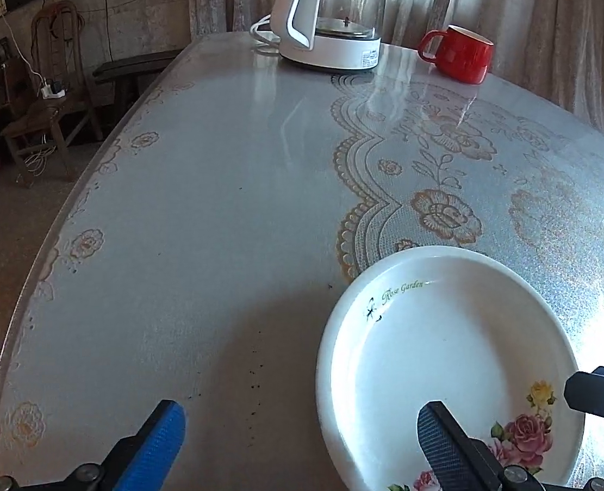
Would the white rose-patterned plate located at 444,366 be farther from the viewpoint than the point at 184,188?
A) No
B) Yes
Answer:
A
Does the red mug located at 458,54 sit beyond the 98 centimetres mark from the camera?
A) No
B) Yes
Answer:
A
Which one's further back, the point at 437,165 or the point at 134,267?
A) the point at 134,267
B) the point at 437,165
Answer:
B
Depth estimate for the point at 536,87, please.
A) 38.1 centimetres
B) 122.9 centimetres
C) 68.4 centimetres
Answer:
B
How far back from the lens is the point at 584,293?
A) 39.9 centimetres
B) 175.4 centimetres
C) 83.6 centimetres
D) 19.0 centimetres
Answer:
D
